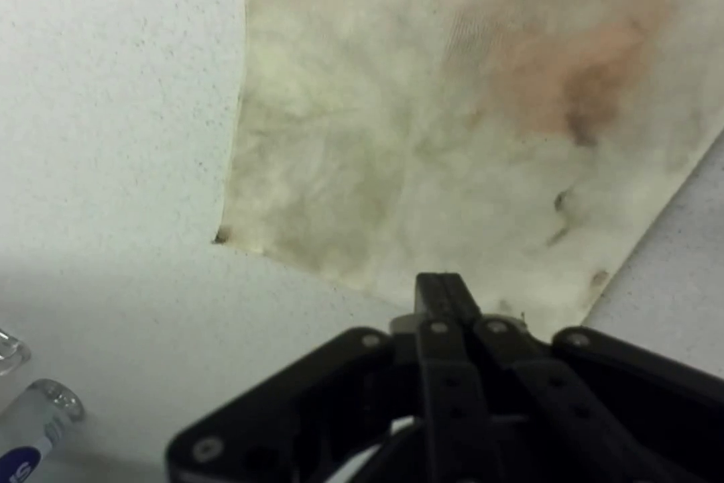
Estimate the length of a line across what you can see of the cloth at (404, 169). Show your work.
Real span: about 30.4 cm
Edges: (230, 169), (692, 169)
Apparent span = 692 - 230 = 462 px
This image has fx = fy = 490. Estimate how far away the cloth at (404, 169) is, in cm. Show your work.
Depth = focal length * real span / apparent span = 490 * 30.4 / 462 = 32.2 cm
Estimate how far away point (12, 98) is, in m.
0.40
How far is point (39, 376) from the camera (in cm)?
62.9
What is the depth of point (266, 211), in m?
0.38
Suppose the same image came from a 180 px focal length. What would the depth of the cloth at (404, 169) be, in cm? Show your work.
Depth = focal length * real span / apparent span = 180 * 30.4 / 462 = 11.8 cm
